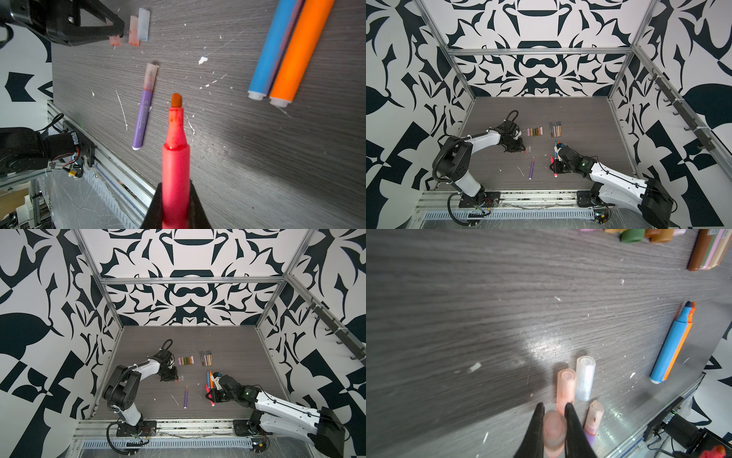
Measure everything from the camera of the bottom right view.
jaw tip to the translucent pinkish pen cap at pixel (554, 429) distance: 1.7 cm
